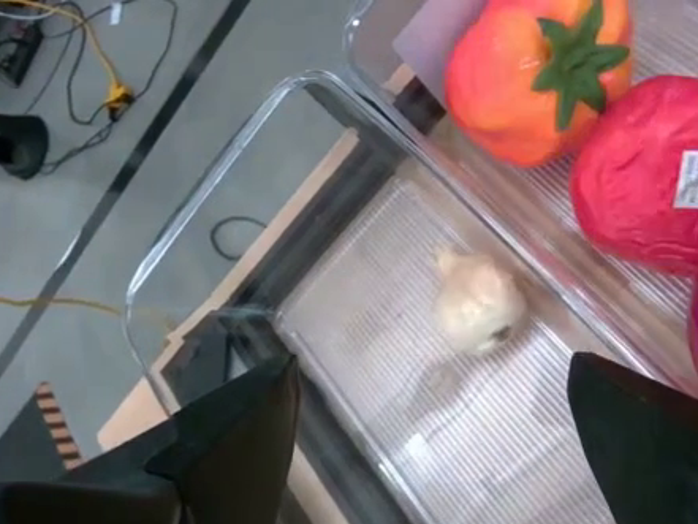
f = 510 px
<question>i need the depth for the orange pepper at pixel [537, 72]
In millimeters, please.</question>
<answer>Maybe 200 millimeters.</answer>
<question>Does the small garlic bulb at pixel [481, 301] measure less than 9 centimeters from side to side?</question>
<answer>yes</answer>
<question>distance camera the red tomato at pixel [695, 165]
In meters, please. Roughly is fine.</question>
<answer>The camera is 0.18 meters from the red tomato at pixel [695, 165].</answer>
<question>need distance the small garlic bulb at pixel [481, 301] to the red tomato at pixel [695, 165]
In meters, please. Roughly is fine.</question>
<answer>Estimated: 0.10 meters.</answer>
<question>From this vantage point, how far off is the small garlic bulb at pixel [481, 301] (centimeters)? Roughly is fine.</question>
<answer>That's 23 centimeters.</answer>
